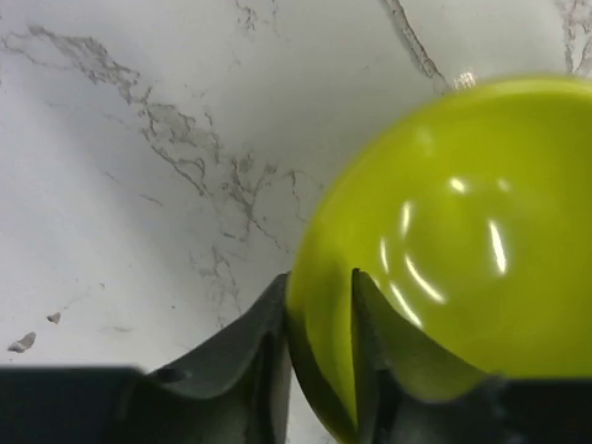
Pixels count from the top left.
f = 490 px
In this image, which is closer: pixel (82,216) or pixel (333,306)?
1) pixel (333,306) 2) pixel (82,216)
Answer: 1) pixel (333,306)
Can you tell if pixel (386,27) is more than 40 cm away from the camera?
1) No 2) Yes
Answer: 1) No
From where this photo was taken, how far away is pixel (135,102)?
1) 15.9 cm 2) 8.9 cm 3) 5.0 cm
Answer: 1) 15.9 cm
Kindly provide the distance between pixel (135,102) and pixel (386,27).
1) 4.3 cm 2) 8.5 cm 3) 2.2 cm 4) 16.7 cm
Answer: 2) 8.5 cm
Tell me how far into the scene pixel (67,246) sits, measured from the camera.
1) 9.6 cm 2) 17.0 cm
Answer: 2) 17.0 cm
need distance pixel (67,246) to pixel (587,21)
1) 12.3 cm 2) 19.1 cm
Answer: 2) 19.1 cm
